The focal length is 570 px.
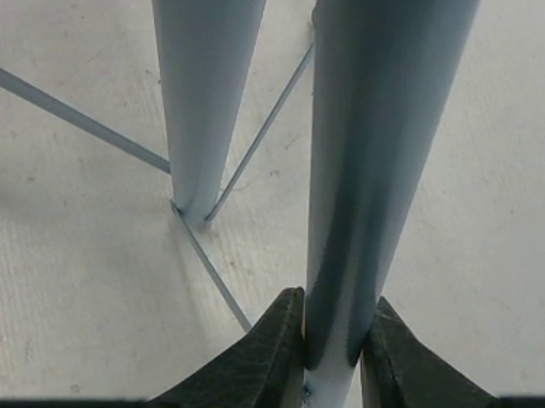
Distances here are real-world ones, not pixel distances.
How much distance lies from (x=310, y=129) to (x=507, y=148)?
0.126 metres

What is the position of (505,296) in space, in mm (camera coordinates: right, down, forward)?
(138, 55, 323)

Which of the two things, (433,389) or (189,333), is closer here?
(433,389)

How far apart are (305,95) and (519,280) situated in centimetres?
16.8

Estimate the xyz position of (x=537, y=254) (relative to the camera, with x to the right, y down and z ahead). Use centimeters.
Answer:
(16.2, 3.1, 33.2)

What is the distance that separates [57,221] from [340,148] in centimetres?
25.5

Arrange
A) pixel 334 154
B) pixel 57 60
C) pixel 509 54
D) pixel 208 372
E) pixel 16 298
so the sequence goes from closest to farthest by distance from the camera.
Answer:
pixel 334 154, pixel 208 372, pixel 16 298, pixel 57 60, pixel 509 54

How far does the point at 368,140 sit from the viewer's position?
0.067 metres

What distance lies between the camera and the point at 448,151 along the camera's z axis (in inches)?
13.27

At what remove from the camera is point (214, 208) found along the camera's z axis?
30.7 cm

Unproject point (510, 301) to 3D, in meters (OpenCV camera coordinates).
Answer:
(0.142, 0.058, 0.323)

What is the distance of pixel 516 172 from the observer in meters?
0.341

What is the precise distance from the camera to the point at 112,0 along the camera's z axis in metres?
0.325

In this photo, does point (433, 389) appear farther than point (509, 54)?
No

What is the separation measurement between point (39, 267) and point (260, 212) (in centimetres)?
11.2

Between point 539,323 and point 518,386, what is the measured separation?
41mm

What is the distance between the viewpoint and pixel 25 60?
1.024ft

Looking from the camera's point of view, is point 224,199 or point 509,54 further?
point 509,54

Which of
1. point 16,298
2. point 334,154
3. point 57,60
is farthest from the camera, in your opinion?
point 57,60

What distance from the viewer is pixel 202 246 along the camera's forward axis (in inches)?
12.02

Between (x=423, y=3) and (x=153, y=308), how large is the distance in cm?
26.3

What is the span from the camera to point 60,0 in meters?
0.321

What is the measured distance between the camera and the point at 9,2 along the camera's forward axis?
0.317 meters
